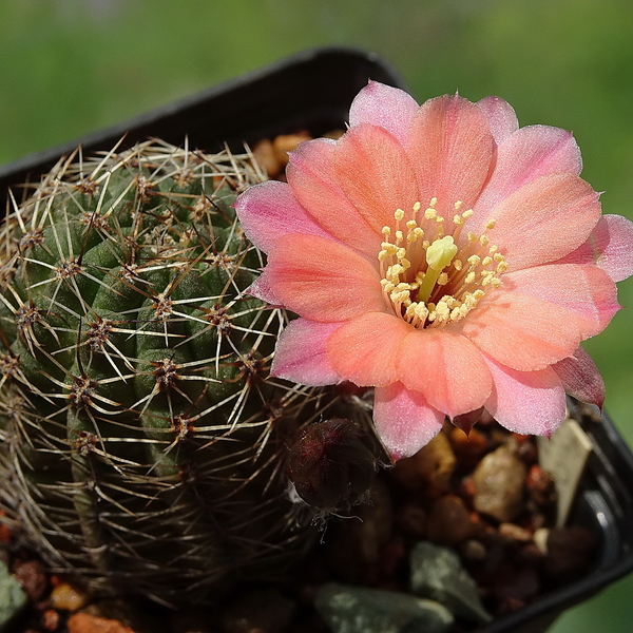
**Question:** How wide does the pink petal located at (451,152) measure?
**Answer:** 0.3 inches

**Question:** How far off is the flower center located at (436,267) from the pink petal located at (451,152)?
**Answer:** 0.5 inches

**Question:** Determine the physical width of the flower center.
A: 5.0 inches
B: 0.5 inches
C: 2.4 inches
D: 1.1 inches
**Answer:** B

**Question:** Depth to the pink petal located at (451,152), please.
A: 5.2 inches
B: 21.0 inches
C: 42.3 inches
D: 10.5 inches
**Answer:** A

